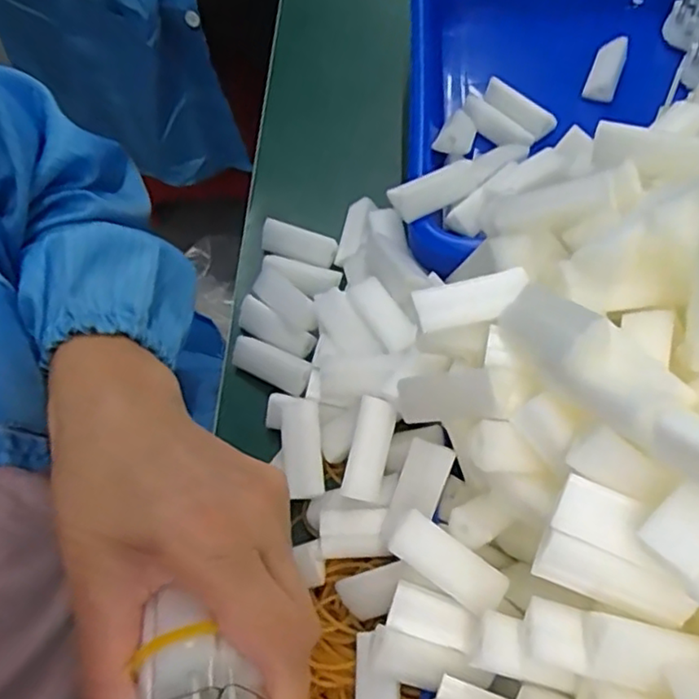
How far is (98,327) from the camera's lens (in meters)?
0.275

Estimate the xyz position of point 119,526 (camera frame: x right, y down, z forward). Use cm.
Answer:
(-7.8, 6.0, 21.7)

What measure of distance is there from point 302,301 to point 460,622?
17.9 centimetres

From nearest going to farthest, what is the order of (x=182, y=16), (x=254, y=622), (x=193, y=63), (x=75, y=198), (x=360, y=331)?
(x=254, y=622), (x=360, y=331), (x=75, y=198), (x=182, y=16), (x=193, y=63)

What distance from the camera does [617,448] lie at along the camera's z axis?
0.194 meters

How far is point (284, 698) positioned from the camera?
0.648 feet

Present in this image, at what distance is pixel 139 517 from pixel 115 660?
0.044 meters

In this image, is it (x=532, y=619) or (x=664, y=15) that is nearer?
(x=532, y=619)

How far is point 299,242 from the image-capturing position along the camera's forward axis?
0.388 metres

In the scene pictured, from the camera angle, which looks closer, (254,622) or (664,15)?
(254,622)

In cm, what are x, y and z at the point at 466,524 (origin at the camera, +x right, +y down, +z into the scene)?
(4.4, 6.6, 24.2)

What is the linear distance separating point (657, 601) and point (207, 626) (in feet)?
0.452

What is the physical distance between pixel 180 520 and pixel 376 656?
95mm

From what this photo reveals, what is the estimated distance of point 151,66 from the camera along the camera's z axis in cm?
93.7

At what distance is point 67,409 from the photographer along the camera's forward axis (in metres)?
0.246

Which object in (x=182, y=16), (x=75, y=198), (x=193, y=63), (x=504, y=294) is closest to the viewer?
(x=504, y=294)

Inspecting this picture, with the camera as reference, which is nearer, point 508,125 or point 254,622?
point 254,622

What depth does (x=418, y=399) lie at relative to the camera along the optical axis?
0.825 ft

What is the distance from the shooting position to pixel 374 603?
0.259 m

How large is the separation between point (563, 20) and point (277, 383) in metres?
0.333

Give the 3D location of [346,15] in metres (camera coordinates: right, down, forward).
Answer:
(-0.003, -0.378, 0.726)

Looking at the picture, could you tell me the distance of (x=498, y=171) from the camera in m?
0.336

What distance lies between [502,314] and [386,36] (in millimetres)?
571
